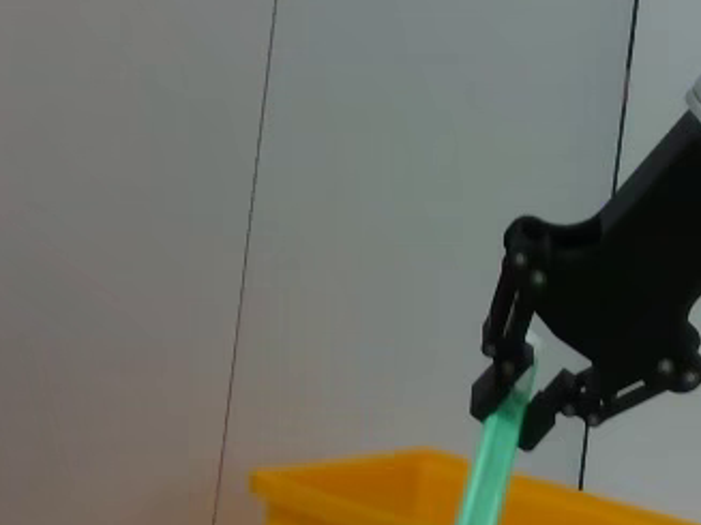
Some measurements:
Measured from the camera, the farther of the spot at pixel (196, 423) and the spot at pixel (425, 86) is the spot at pixel (425, 86).
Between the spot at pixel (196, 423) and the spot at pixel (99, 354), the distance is 7.9 centimeters.
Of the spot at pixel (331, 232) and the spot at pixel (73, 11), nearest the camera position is the spot at pixel (73, 11).
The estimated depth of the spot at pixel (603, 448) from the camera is 101.2 centimeters.
